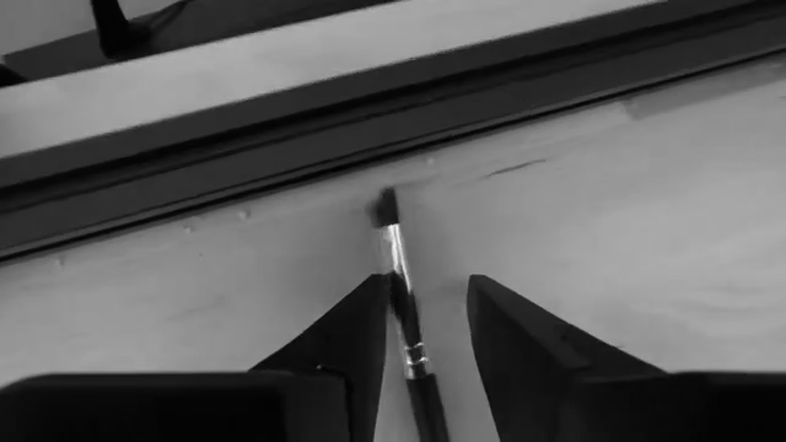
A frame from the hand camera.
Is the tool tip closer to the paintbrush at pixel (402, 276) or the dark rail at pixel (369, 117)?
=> the paintbrush
